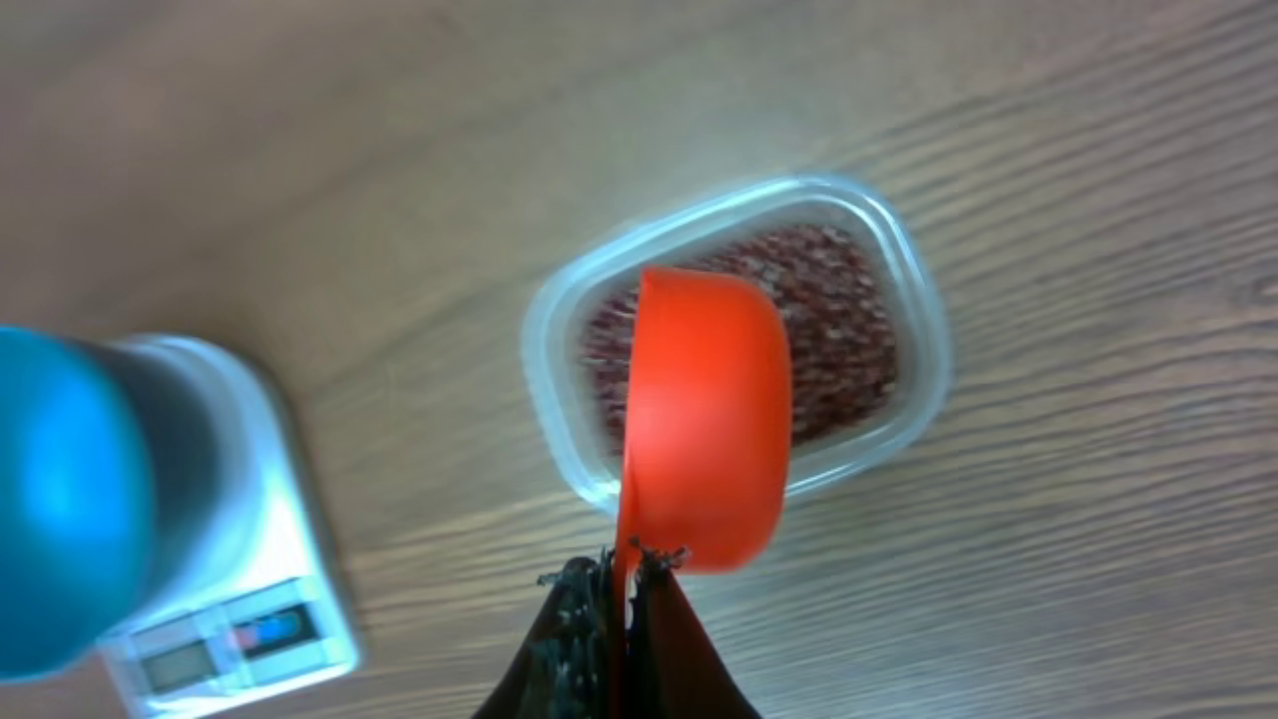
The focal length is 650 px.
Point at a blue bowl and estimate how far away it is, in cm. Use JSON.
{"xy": [76, 482], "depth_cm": 37.1}
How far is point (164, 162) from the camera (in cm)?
41.0
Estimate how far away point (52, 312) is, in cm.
43.1
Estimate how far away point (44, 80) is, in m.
0.433
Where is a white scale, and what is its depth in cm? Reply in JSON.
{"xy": [236, 638], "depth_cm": 37.3}
